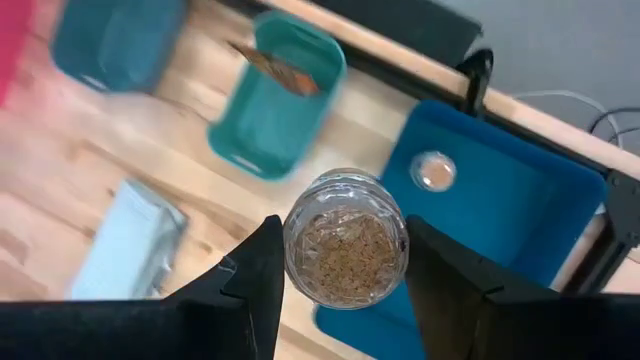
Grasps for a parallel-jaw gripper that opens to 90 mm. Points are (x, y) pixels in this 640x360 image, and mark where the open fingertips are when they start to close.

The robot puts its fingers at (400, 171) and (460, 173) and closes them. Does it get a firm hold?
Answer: Yes

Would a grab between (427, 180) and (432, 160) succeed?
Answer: No

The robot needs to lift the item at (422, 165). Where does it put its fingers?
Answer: [[420, 196], [439, 143]]

